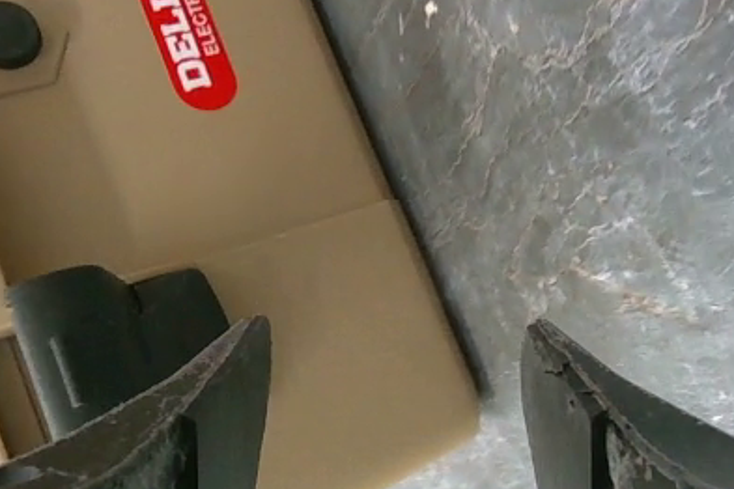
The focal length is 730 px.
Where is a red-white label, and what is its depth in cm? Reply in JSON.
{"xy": [185, 30], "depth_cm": 29.1}
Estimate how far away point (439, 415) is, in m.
0.297
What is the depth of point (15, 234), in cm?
25.0
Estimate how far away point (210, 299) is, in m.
0.245
